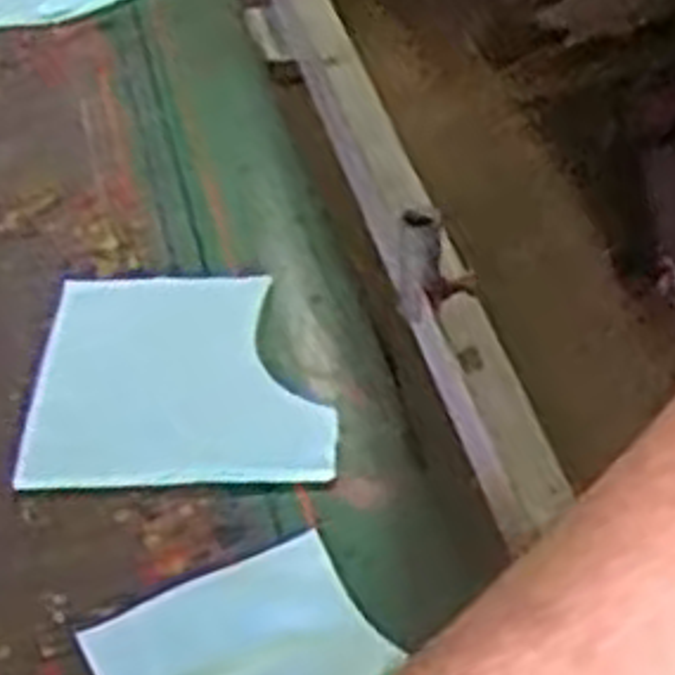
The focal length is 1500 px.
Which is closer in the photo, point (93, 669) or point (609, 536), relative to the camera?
point (609, 536)

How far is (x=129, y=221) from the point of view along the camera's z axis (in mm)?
875

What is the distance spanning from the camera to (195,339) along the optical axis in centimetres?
77.1

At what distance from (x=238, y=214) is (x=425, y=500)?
0.988 feet

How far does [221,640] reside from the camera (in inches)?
25.02

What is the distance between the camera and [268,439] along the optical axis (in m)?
0.715

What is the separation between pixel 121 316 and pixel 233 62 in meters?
0.299

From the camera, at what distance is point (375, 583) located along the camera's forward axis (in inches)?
26.07

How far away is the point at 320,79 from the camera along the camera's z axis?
103.7 centimetres

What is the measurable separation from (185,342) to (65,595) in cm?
16.0

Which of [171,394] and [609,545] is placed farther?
[171,394]

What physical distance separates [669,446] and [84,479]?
1.148 feet

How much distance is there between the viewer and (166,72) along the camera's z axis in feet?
3.399

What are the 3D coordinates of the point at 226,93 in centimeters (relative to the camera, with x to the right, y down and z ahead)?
(-7.4, -16.2, 100.7)

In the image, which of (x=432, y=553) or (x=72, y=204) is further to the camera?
(x=72, y=204)

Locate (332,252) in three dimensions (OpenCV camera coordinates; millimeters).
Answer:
(-3, -48, 856)

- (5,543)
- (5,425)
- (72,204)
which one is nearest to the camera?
(5,543)

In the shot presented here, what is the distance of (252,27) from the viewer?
104.8 cm

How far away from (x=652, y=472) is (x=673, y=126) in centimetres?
168.3

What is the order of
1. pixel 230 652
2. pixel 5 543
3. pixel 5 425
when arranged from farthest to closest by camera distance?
pixel 5 425, pixel 5 543, pixel 230 652

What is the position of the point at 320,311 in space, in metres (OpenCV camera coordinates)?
(-0.009, -0.014, 0.799)

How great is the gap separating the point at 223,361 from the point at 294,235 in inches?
5.01

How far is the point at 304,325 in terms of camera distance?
79.3 cm
